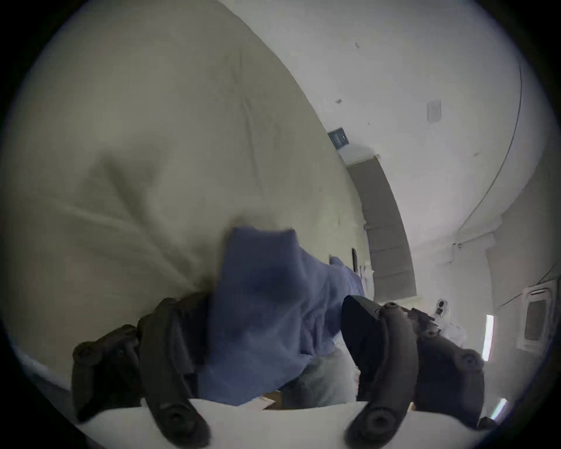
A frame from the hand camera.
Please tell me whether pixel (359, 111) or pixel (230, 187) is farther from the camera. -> pixel (359, 111)
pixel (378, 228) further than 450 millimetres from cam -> yes
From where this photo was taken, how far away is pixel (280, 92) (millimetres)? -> 328 millimetres
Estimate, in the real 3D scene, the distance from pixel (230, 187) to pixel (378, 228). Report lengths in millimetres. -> 1105 millimetres
